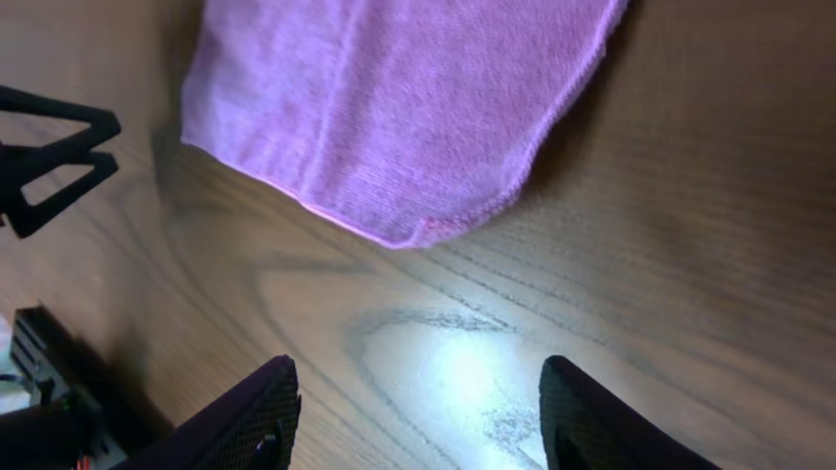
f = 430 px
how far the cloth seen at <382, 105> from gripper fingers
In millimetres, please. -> The fingertips are 167mm from the cloth seen at <382, 105>.
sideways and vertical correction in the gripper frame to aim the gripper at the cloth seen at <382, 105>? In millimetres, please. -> The in-plane displacement from the gripper axis to the cloth seen at <382, 105> amounts to 18mm to the left and 39mm up.
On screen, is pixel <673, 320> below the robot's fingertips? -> No.
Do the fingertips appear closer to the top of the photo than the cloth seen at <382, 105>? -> No.
